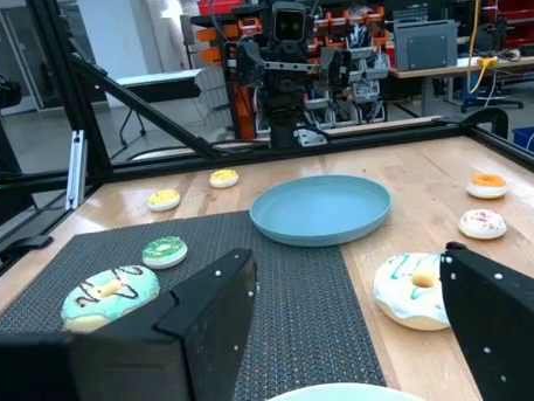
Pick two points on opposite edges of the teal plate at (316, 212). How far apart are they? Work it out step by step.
Physical size ≈ 17.7 cm
Opposite edges: (250, 211), (388, 211)
Size in pixels = 388 - 250 = 138 px
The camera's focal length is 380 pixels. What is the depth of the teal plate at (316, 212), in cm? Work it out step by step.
Distance = focal length · physical size / size in pixels = 380 · 17.7 / 138 = 48.7 cm
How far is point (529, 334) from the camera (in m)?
0.068
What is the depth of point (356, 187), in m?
0.544
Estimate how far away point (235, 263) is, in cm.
8.9
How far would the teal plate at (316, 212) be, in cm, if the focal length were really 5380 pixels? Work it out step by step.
Distance = focal length · physical size / size in pixels = 5380 · 17.7 / 138 = 690.0 cm
